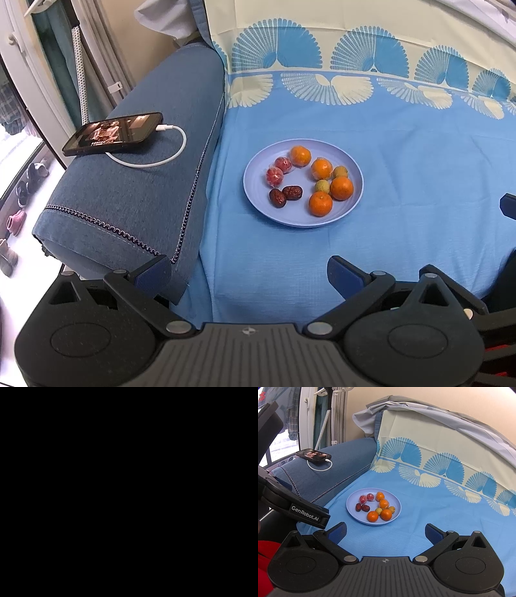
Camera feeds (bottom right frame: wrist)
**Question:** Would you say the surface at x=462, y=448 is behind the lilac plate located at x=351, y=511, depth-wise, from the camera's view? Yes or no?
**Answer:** yes

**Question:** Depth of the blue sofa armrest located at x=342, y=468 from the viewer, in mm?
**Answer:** approximately 473 millimeters

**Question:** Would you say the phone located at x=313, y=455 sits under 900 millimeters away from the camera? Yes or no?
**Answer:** yes

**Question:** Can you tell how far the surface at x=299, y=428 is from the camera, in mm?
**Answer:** approximately 773 millimeters

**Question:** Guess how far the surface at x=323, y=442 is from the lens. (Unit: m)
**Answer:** approximately 0.833 meters

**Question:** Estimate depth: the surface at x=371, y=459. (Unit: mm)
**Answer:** approximately 714 millimeters

